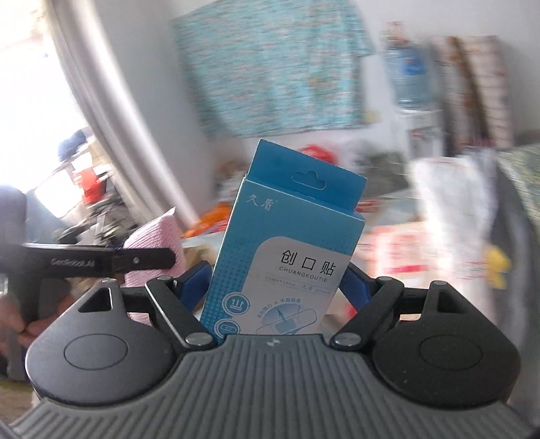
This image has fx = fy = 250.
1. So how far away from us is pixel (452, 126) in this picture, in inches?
47.5
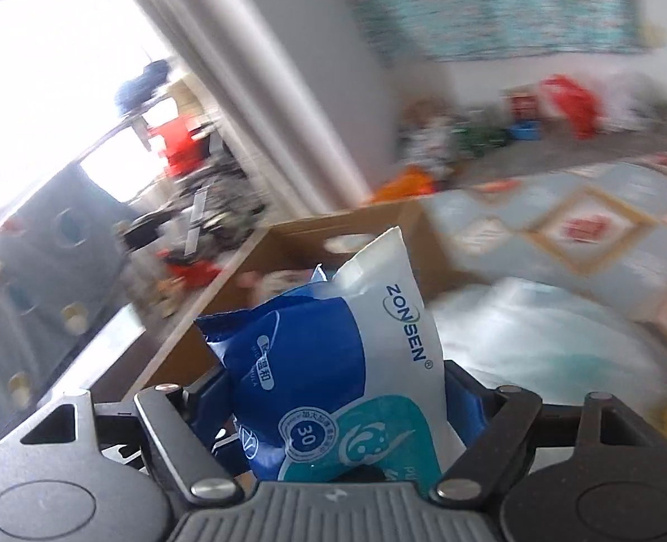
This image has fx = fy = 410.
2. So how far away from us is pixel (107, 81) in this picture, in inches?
98.9
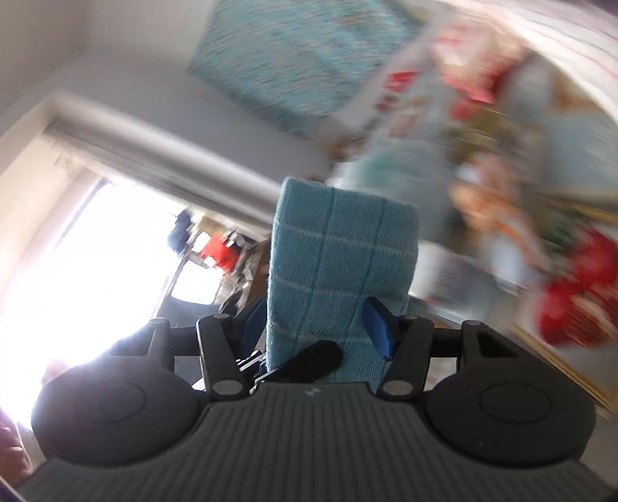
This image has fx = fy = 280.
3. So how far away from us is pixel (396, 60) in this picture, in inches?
59.0
